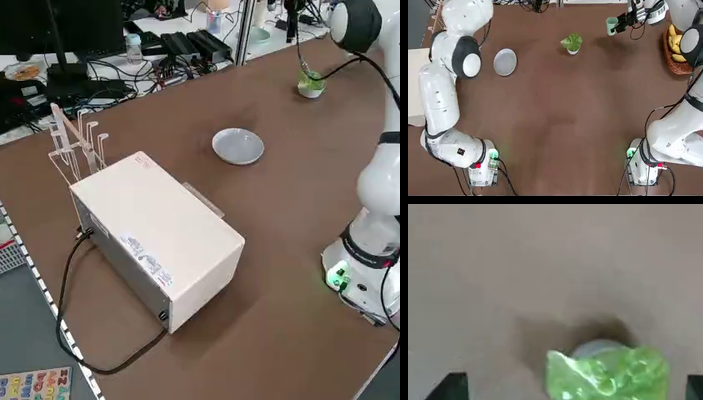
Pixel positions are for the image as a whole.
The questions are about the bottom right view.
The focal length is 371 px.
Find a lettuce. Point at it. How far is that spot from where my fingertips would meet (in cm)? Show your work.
Where the fingertips would meet: pixel (579, 379), depth: about 15.6 cm
Lettuce: pixel (607, 393), depth: about 41.0 cm
Ahead = object depth - fingertip depth = 41.0 - 15.6 = 25.4 cm
Right of the fingertips: about 1.8 cm
Down from the fingertips: about 9.8 cm
Total distance = sqrt(ahead^2 + right^2 + down^2) = sqrt(25.4^2 + 1.8^2 + 9.8^2) = 27.3 cm
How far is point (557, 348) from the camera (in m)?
0.45
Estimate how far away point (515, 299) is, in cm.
41.8
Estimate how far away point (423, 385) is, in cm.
41.1
